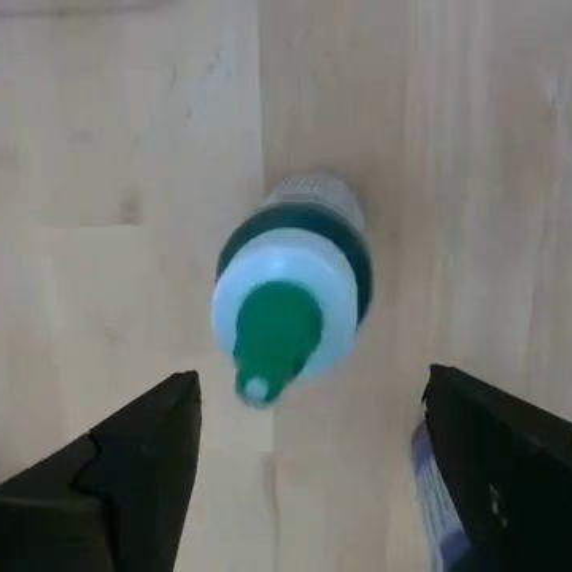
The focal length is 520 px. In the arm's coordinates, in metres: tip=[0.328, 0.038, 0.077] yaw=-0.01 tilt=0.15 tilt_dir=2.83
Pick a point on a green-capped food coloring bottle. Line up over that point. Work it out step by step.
Green-capped food coloring bottle: pixel (289, 310)
Going straight down, the gripper lands at: (323, 270)
Error right in the image: about -0.003 m
Error up in the image: about 0.019 m (measured parallel to the ground, though from here the point appears below the landing spot)
Image right, in the arm's axes = (cos(yaw), sin(yaw)) = (cos(-0.01), sin(-0.01)) = (1.000, -0.010)
Image up, in the arm's axes = (-sin(yaw), cos(yaw)) = (0.010, 1.000)
Move = error right * image right + error up * image up = -0.003 * (1.000, -0.010) + 0.019 * (0.010, 1.000) = (-0.003, 0.019) m
Goal = tip + move = (0.328, 0.038) + (-0.003, 0.019) = (0.325, 0.057) m
Distance to move = sqrt((-0.003)^2 + 0.019^2) = 0.019 m
Already lined up (within 0.02 m)? 0.019 < 0.02, so yes
